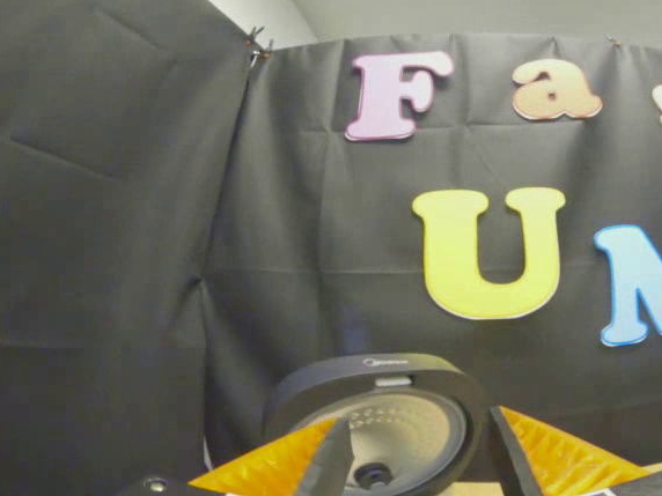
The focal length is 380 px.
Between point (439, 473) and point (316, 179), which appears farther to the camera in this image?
point (316, 179)

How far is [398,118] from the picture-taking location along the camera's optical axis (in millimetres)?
917

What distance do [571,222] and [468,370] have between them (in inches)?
17.53

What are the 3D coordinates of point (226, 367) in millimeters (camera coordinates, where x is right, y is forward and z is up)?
(-278, 871, -337)

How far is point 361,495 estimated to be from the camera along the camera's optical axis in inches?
12.87

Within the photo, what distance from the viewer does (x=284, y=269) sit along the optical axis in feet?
2.913

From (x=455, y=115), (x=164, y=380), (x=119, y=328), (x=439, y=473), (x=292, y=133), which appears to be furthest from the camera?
(x=292, y=133)

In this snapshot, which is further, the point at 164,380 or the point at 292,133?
the point at 292,133

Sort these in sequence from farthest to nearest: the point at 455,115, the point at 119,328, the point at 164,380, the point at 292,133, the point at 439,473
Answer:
the point at 292,133, the point at 455,115, the point at 164,380, the point at 119,328, the point at 439,473

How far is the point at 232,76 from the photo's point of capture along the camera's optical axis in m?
1.082

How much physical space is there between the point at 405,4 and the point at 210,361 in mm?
2719

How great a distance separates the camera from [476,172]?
810 millimetres

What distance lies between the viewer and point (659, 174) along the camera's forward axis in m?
0.631

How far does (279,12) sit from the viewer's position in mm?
2081

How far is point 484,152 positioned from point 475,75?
0.308m

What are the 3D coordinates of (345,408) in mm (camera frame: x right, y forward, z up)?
(6, 315, -169)

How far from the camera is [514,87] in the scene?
33.15 inches

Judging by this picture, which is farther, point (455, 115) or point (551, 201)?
point (455, 115)

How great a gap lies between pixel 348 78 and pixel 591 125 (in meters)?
0.726

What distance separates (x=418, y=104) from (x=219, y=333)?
860 mm

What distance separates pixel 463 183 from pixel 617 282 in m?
0.453

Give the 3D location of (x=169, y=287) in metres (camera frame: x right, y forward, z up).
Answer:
(-0.398, 0.837, -0.109)

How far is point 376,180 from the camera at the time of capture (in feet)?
2.907
